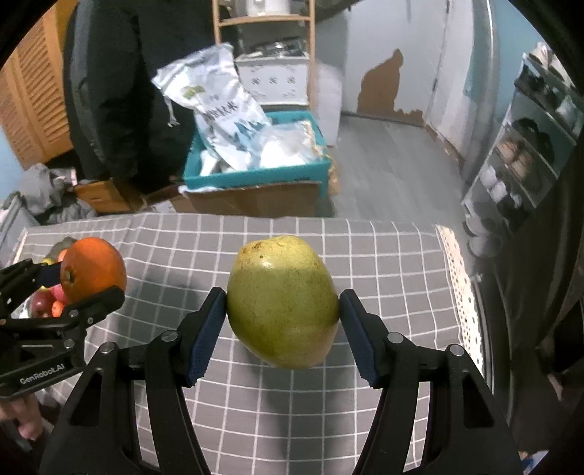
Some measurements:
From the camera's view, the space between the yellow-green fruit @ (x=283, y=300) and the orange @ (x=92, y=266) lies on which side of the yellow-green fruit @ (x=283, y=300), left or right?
Left.
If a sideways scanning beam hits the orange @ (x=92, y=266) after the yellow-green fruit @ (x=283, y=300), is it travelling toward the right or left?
Left.
